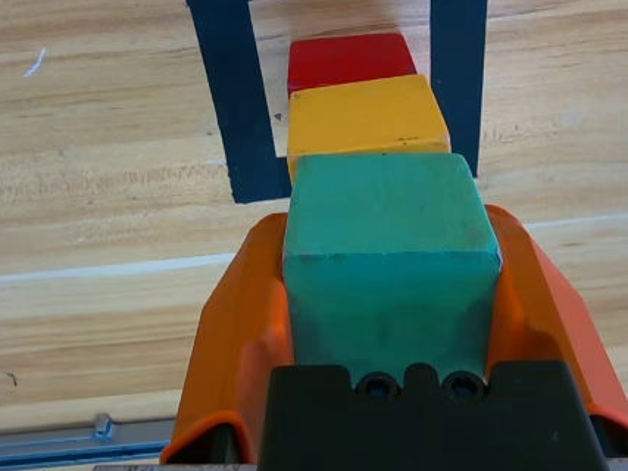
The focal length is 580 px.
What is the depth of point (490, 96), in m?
0.22
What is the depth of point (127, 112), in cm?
21.8
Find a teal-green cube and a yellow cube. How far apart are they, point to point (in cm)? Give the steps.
Teal-green cube: pixel (391, 259), depth ~ 10.7 cm
Yellow cube: pixel (391, 114), depth ~ 15.2 cm
Gap across the image ~ 3.4 cm
Depth gap = 15.2 - 10.7 = 4.5 cm
Distance = sqrt(gap across the image**2 + depth gap**2) = sqrt(3.4**2 + 4.5**2) = 5.6 cm
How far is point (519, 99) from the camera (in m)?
0.22
